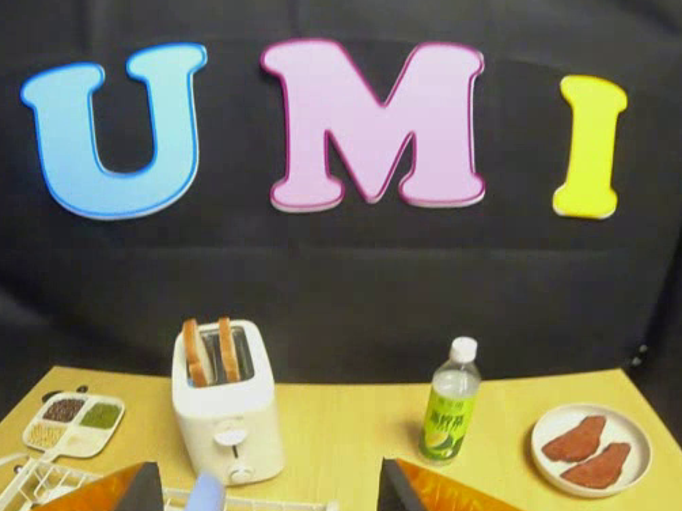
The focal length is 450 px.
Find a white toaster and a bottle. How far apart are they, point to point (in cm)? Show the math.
White toaster: pixel (227, 411), depth ≈ 46.8 cm
Bottle: pixel (457, 381), depth ≈ 48.4 cm
Offset across the image ≈ 26.7 cm
Depth offset = 48.4 − 46.8 = 1.6 cm
Straight-line distance = √(offset across the image² + depth offset²) = √(26.7² + 1.6²) = 26.7 cm
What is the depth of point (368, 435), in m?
0.61
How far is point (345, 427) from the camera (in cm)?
63.3
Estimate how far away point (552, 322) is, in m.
0.74
